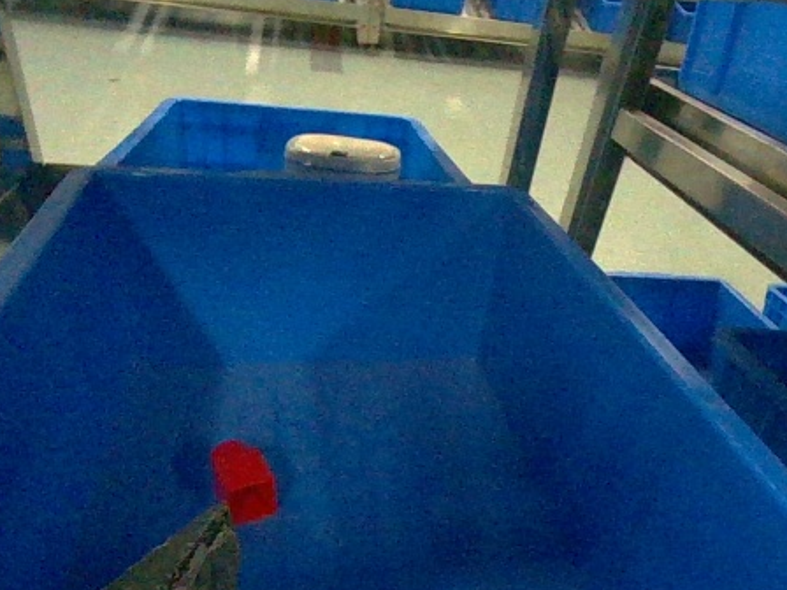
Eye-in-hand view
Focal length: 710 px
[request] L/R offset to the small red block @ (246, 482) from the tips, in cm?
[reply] It comes to 15.7 cm left.
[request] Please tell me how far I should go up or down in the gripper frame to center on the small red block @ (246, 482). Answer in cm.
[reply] Shift 21.7 cm down.
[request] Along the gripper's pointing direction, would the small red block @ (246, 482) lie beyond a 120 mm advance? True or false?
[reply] true
